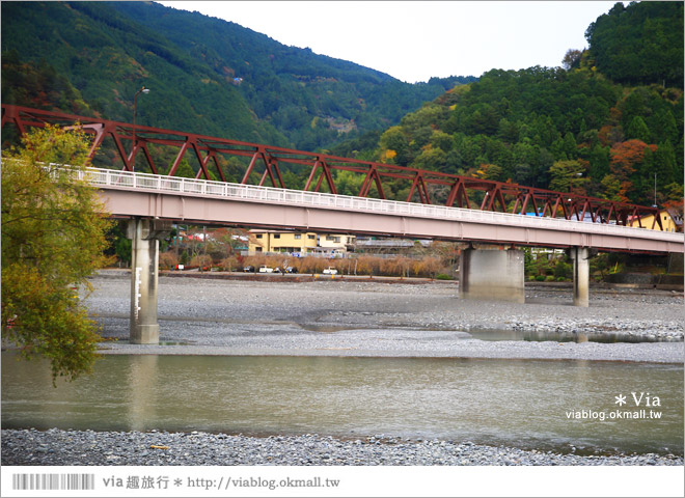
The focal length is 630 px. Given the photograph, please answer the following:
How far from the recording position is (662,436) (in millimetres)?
15594

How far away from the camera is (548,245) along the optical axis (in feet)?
210

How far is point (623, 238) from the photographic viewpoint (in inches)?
2744

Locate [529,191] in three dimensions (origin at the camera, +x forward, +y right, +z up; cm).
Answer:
(6681, 1974, 607)

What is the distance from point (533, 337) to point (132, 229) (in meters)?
23.3

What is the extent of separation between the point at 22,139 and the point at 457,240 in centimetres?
4266

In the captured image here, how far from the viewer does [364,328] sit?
4078cm

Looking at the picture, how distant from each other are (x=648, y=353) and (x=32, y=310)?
27.3 m

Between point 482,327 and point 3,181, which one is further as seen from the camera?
point 482,327

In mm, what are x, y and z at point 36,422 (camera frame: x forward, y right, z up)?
(15391, -7420, -4220)

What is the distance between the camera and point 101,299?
55.4 meters

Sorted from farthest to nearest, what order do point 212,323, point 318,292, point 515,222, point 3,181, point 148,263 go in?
1. point 318,292
2. point 515,222
3. point 212,323
4. point 148,263
5. point 3,181

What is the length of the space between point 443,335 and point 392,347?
678cm

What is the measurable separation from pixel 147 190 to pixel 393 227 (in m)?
20.6

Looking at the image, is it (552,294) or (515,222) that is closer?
(515,222)

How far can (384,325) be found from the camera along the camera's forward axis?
140ft

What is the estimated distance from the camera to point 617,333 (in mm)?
40062

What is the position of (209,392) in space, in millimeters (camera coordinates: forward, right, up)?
(20047, -4217, -4545)

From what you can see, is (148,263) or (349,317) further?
(349,317)

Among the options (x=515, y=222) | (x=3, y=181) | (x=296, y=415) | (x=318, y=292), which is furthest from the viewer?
(x=318, y=292)

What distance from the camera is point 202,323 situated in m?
40.2

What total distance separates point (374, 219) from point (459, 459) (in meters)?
34.2

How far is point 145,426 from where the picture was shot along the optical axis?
1542cm
